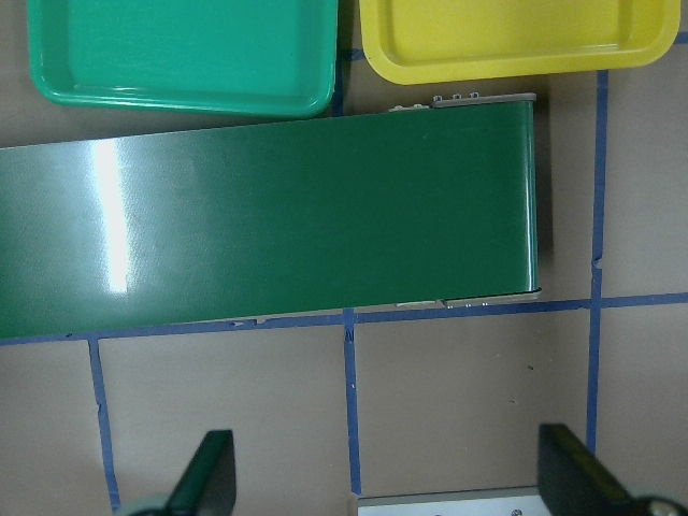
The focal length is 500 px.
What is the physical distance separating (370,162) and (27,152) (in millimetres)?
260

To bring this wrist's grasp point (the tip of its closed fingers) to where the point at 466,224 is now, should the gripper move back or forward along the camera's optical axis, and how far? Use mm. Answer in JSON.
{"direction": "forward", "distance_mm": 232}

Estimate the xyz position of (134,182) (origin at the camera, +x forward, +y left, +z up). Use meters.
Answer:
(0.382, 0.162, 0.058)

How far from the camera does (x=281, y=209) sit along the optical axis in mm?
387

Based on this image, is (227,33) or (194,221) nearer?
(194,221)

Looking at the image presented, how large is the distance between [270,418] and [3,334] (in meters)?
0.241

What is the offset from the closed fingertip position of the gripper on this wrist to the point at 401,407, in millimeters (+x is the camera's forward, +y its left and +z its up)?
(333, -43, -90)

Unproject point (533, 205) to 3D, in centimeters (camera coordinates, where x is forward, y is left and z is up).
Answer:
(39.4, -14.7, 4.1)

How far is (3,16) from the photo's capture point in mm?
425

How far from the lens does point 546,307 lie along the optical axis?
1.571ft

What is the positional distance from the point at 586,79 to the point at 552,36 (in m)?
0.049

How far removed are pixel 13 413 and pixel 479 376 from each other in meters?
0.459

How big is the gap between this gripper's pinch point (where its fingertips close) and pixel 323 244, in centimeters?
24.4

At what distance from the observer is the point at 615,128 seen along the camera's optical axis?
0.451m

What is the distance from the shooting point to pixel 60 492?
1.651ft

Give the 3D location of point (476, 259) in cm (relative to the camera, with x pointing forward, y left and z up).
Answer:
(39.6, -10.3, -0.1)

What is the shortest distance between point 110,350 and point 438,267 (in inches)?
12.59

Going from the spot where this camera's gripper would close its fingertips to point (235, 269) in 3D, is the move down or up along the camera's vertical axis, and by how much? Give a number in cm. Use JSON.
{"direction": "up", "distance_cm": 4.9}

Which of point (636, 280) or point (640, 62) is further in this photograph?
point (636, 280)

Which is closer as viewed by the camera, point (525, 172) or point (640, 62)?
point (525, 172)

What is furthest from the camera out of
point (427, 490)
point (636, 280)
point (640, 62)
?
point (427, 490)

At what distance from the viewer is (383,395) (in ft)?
1.609

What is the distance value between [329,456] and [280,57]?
0.381 m

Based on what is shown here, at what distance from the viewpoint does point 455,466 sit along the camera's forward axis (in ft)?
1.657

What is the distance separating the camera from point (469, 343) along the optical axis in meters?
0.483

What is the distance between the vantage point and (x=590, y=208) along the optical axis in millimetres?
463

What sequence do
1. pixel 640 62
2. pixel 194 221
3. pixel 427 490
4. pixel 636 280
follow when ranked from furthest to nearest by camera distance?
pixel 427 490 → pixel 636 280 → pixel 640 62 → pixel 194 221
